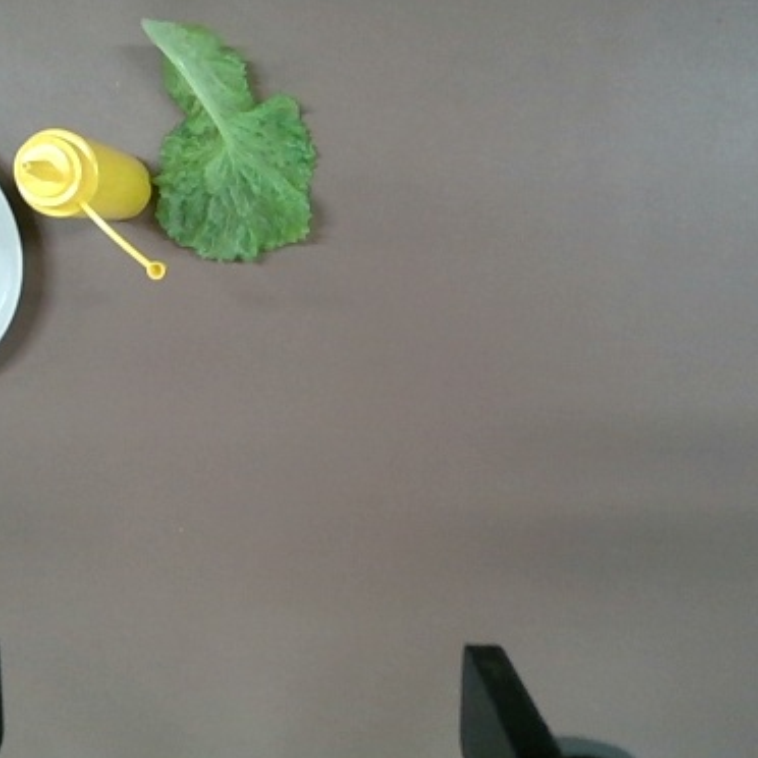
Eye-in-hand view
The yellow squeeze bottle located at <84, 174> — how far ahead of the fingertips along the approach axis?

Estimated 28.9 centimetres.

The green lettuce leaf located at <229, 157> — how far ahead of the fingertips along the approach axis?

Estimated 40.4 centimetres.

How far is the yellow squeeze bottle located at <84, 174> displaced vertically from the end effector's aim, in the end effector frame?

I'd say 13.9 centimetres up.

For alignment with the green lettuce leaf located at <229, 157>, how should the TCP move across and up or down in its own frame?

The gripper should go 2.8 centimetres left and 16.5 centimetres up.

